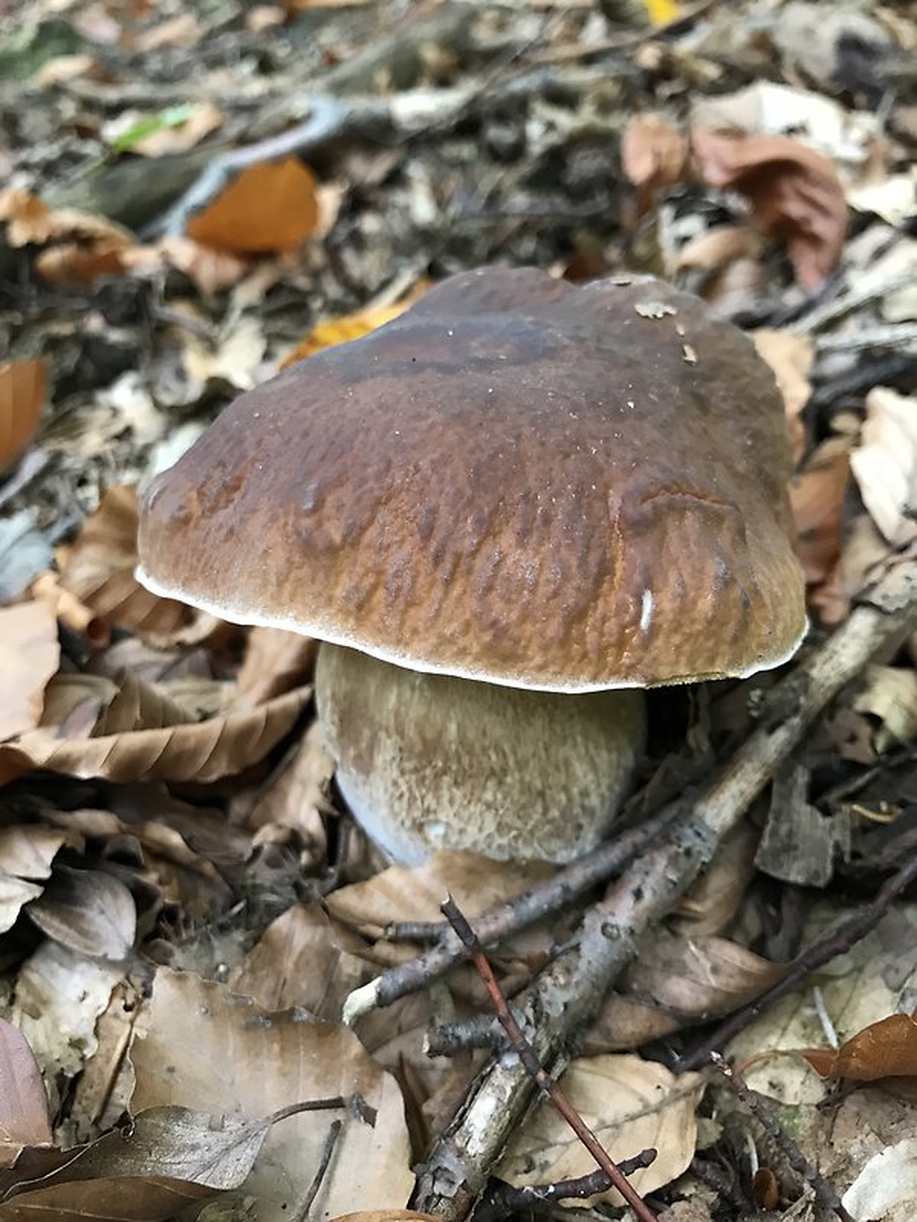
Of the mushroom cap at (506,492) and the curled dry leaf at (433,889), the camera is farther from the curled dry leaf.
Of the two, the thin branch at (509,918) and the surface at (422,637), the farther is the thin branch at (509,918).
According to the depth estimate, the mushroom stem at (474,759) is 27 cm from the camera.
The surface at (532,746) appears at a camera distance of 27 cm.
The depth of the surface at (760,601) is 24 cm.
